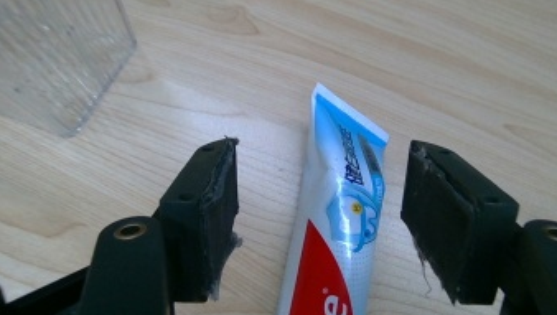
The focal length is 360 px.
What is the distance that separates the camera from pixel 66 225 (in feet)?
0.636

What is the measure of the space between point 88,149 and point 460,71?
0.241 meters

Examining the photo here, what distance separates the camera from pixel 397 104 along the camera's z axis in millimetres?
226

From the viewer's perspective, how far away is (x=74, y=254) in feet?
0.617

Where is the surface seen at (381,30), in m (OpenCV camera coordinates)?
(0.073, -0.090, 0.249)

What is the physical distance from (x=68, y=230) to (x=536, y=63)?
31.3 centimetres

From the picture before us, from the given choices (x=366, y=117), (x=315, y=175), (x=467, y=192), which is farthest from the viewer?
(x=366, y=117)

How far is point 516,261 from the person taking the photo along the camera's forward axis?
68 millimetres

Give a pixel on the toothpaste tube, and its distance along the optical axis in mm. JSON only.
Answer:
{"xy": [338, 236], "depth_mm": 155}

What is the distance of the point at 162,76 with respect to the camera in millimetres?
230

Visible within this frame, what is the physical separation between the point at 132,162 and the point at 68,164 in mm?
36

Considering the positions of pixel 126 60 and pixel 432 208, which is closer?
pixel 432 208

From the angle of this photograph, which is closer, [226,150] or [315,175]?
[226,150]

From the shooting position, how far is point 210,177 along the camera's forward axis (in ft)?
0.275

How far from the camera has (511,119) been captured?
22.4 centimetres

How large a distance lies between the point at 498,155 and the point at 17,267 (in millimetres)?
274

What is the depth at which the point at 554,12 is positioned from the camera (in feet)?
0.852

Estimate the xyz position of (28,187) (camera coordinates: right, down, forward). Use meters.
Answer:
(-0.137, 0.016, 0.201)
